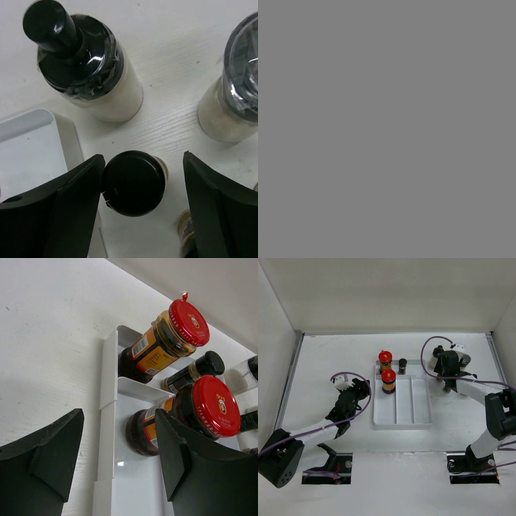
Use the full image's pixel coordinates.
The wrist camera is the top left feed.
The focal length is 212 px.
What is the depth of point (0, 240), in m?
0.052
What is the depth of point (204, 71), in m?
0.244
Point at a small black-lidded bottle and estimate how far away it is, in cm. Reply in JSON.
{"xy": [133, 182], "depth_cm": 12.9}
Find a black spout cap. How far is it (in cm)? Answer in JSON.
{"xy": [85, 67], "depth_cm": 13.7}
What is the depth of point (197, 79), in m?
0.244
